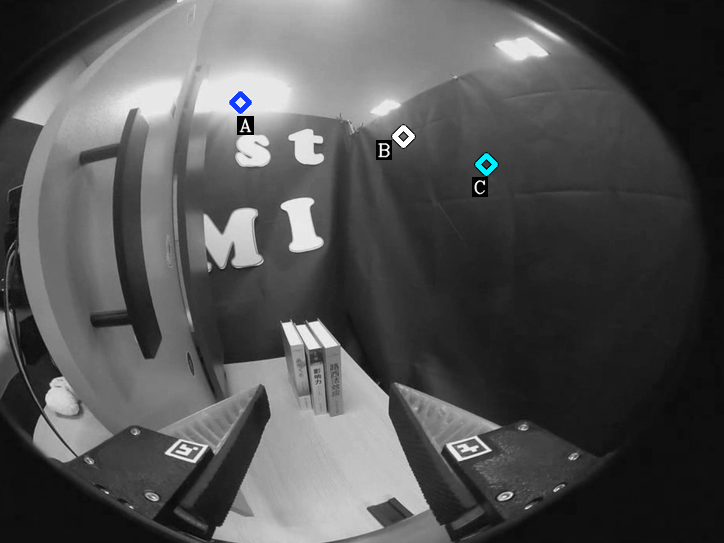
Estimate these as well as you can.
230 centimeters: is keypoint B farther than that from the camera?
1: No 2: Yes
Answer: 1
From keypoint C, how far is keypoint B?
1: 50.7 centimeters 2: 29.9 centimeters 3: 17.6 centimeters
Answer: 1
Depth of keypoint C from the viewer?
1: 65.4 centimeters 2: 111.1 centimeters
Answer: 1
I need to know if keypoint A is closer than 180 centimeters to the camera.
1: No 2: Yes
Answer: 2
